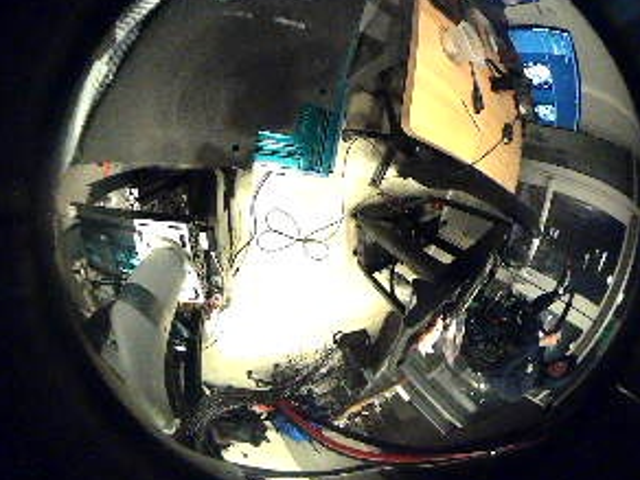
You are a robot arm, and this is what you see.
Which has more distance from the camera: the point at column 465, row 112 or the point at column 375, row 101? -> point at column 375, row 101
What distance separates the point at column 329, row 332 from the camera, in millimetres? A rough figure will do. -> 1861
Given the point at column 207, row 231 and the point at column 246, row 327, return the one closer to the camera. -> point at column 207, row 231
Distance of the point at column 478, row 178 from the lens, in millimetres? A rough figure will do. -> 347
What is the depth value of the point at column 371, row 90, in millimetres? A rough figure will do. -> 803
